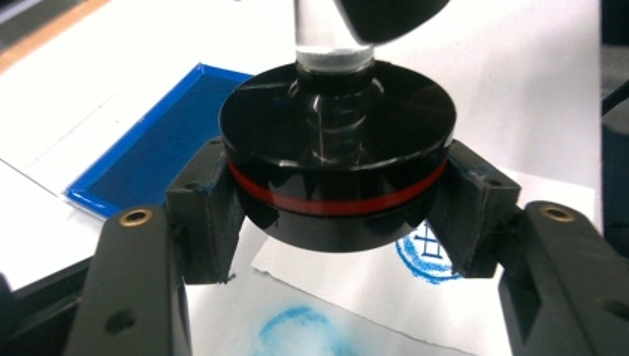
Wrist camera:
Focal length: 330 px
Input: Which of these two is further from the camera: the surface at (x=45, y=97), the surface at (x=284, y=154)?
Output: I'd go with the surface at (x=45, y=97).
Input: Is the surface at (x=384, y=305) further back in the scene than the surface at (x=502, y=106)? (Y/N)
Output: N
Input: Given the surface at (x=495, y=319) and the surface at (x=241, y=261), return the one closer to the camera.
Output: Looks like the surface at (x=495, y=319).
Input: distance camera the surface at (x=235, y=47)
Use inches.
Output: I'd estimate 11.6 in.
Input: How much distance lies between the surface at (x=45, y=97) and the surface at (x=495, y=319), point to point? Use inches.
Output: Estimated: 14.8 in.
